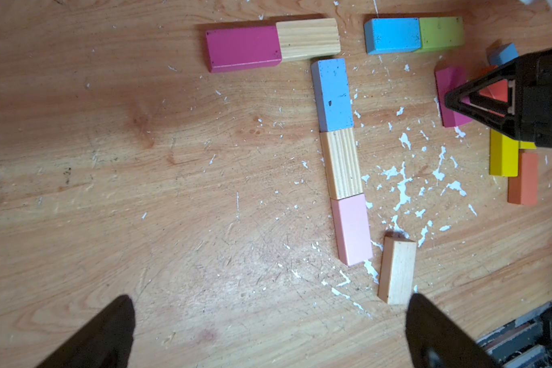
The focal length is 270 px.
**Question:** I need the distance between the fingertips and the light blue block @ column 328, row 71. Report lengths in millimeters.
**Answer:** I estimate 201 millimetres.

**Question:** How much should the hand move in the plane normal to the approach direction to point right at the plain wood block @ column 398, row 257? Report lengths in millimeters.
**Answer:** Aligning the claw with the plain wood block @ column 398, row 257 in the gripper's frame takes 129 millimetres to the right and 121 millimetres down.

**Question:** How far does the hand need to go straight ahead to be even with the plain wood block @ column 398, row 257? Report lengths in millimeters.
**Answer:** The plain wood block @ column 398, row 257: 137 millimetres.

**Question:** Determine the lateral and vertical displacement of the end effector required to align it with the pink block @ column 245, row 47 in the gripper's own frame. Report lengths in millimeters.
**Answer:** 20 millimetres to the left and 61 millimetres up to line up with the pink block @ column 245, row 47.

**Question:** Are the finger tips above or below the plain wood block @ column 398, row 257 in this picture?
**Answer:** In the picture, the finger tips are below the plain wood block @ column 398, row 257.

